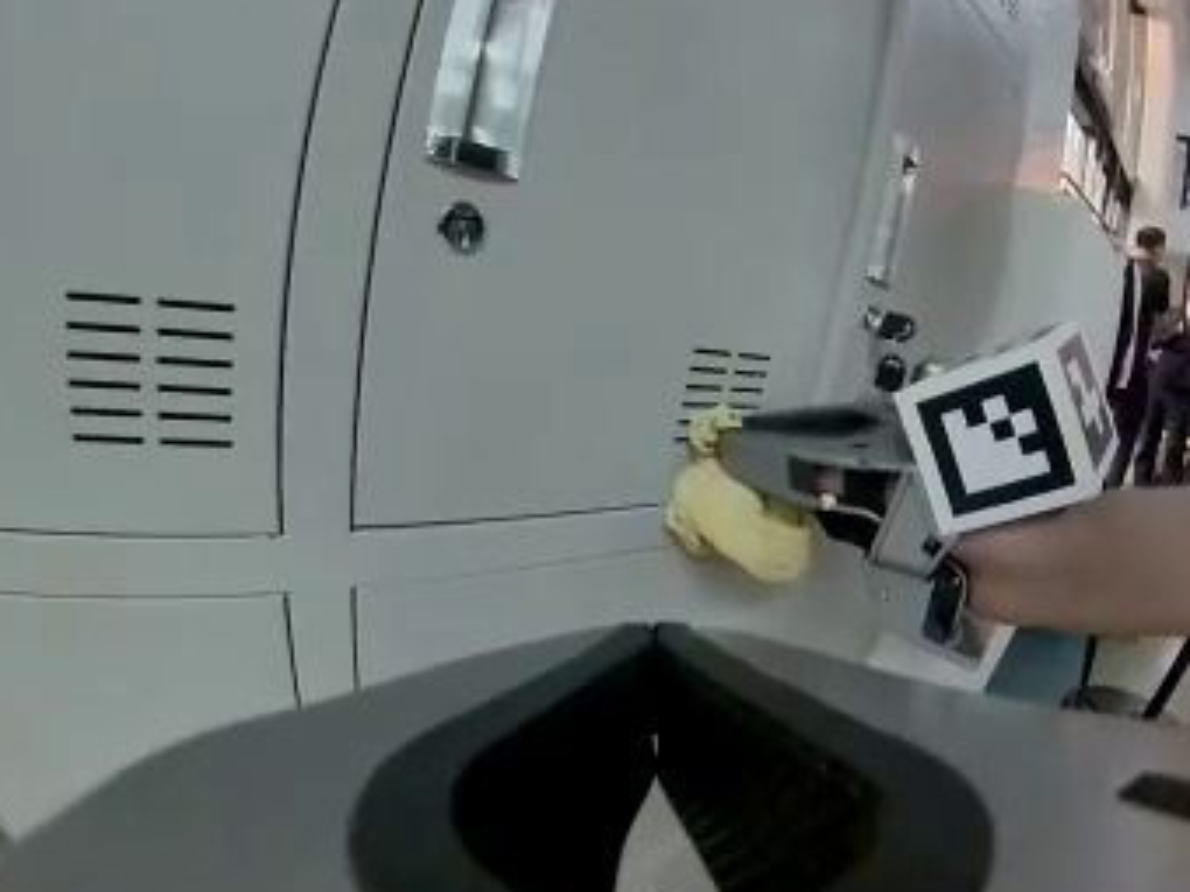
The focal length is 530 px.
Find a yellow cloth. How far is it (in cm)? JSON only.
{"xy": [719, 519], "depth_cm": 29.6}
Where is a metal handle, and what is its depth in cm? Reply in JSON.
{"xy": [890, 225], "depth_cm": 36.0}
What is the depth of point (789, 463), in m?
0.267
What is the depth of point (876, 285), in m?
0.372
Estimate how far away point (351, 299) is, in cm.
19.8
